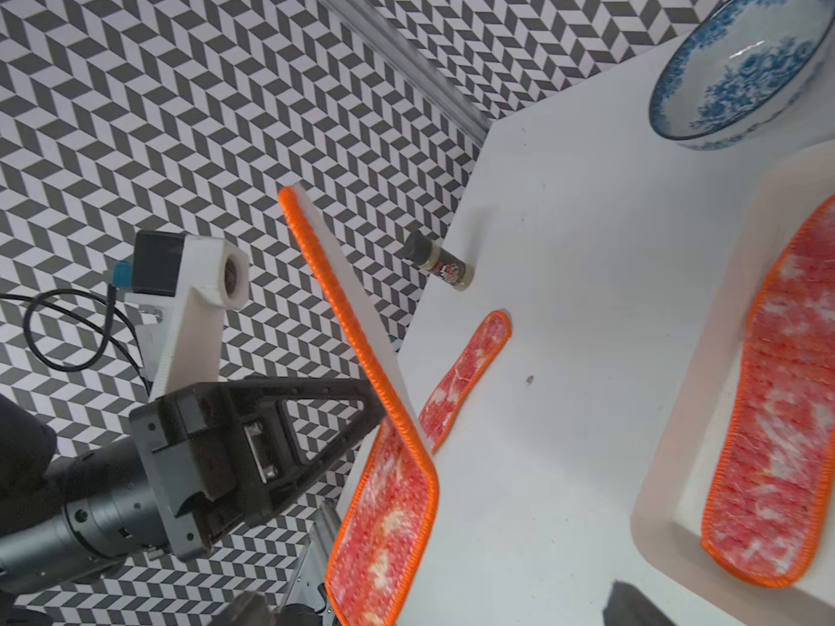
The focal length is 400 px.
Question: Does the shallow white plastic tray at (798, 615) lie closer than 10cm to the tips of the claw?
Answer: no

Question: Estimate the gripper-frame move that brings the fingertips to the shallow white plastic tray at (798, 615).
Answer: right by 21.1cm, down by 11.8cm, forward by 7.8cm

